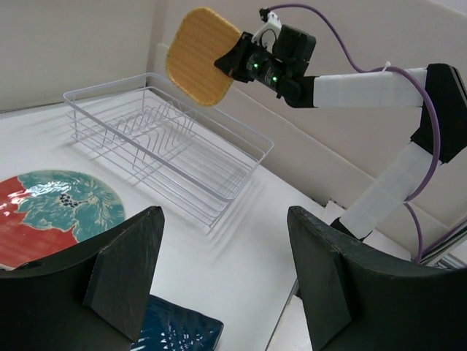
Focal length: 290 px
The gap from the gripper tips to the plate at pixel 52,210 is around 44.8 centimeters.
